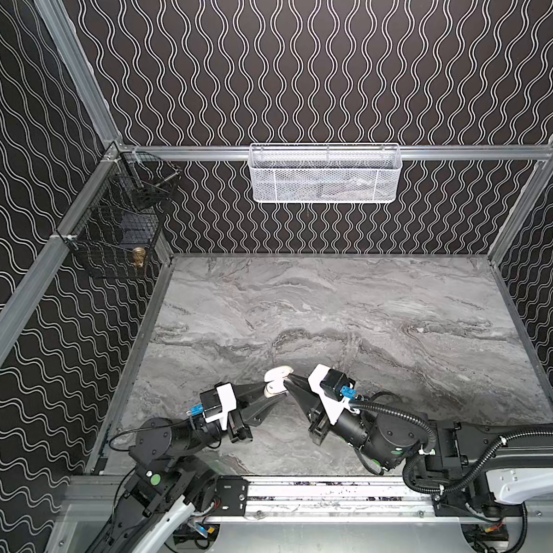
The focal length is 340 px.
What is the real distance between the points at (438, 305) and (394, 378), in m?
0.305
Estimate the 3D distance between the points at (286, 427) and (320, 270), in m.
0.537
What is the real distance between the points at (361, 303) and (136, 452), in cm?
75.3
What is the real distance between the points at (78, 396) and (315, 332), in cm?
61.5
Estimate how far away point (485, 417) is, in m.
0.876
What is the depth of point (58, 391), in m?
0.754
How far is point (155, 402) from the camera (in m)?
0.898
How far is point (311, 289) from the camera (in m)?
1.135
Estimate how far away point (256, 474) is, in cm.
79.4
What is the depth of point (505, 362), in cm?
97.1
